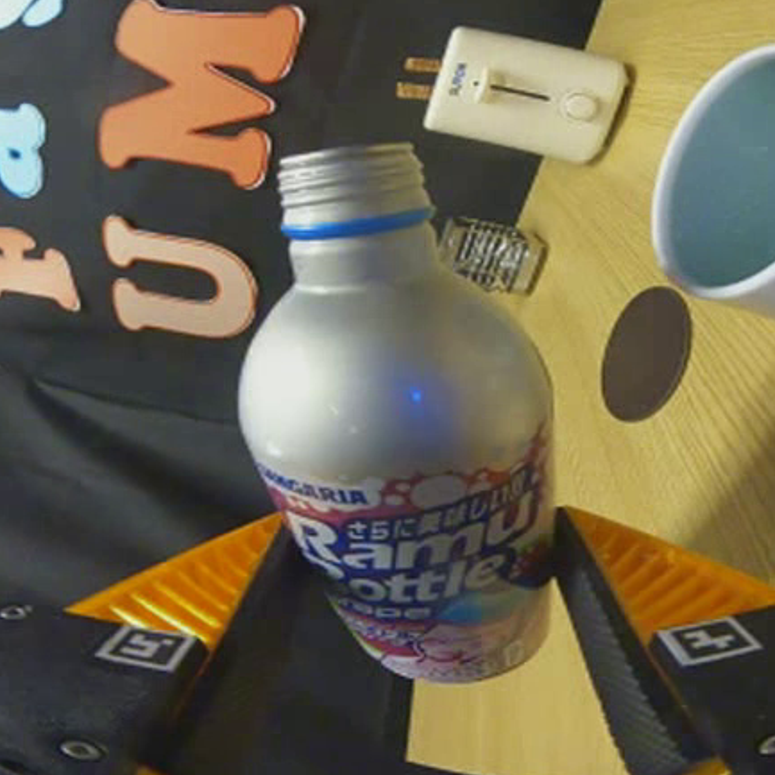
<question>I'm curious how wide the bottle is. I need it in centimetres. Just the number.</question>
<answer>6.2</answer>
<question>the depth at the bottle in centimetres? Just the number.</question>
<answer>10.0</answer>
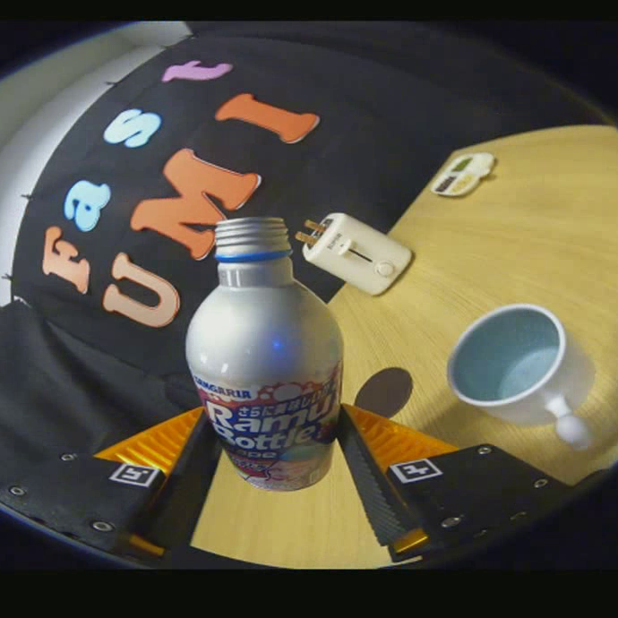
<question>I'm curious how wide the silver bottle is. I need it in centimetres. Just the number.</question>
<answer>6.1</answer>
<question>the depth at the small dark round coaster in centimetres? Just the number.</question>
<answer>35.3</answer>
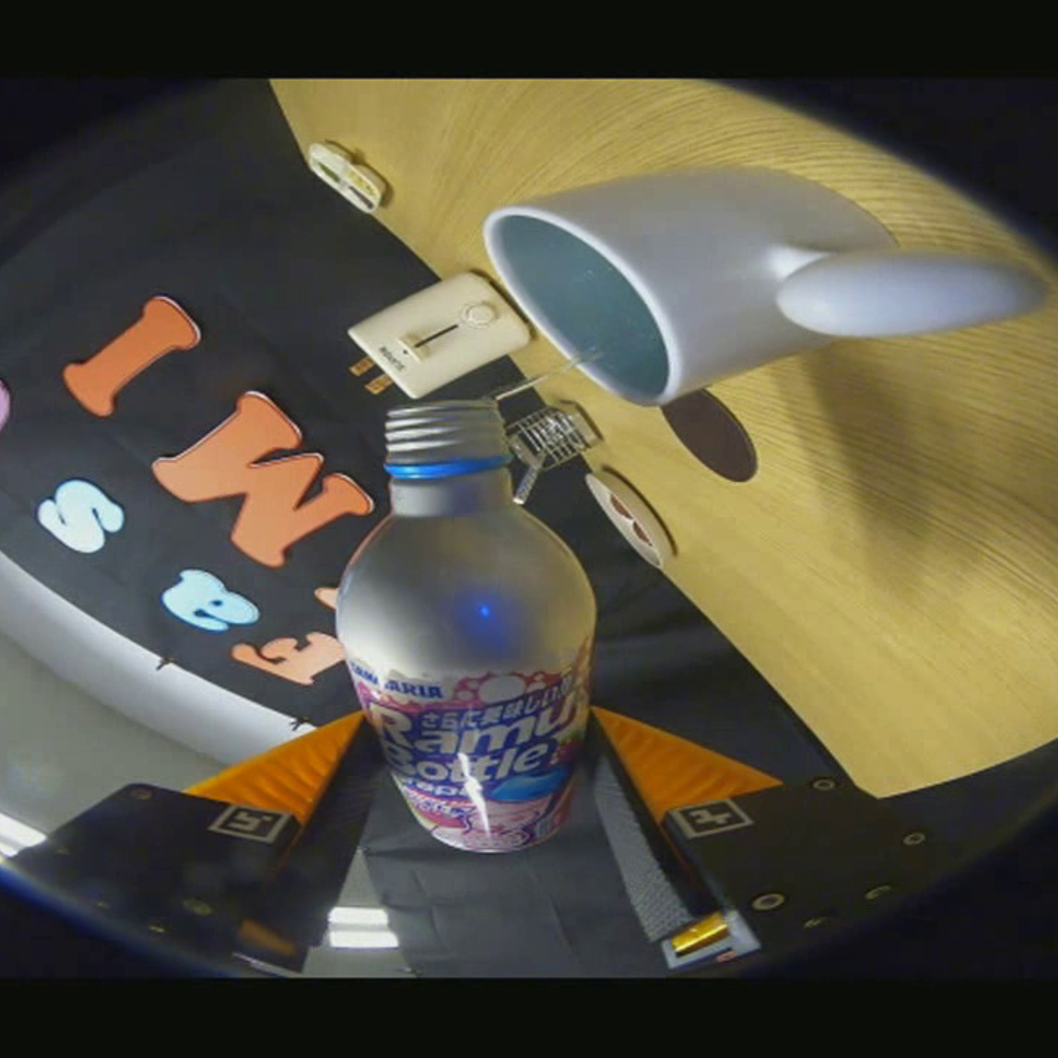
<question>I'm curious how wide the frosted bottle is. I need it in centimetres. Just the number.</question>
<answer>6.1</answer>
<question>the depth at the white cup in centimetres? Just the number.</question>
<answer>7.4</answer>
